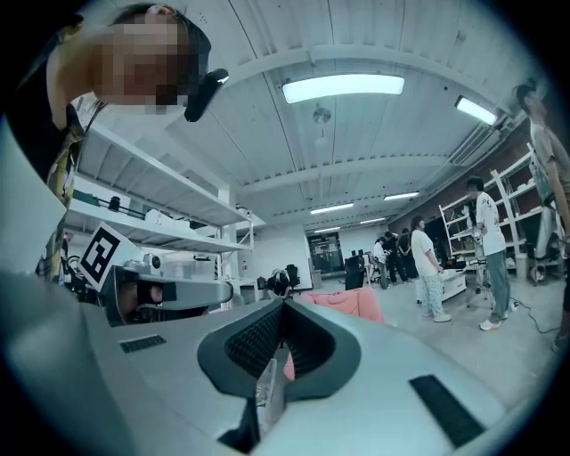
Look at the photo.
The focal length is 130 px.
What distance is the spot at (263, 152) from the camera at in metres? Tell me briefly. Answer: 2.0 m, roughly.
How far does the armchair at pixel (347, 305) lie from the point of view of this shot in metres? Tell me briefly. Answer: Around 1.0 m.
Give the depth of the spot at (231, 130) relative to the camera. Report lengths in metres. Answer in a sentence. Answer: I'd estimate 1.5 m.
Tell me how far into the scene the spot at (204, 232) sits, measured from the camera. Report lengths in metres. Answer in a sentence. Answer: It's about 5.0 m away.
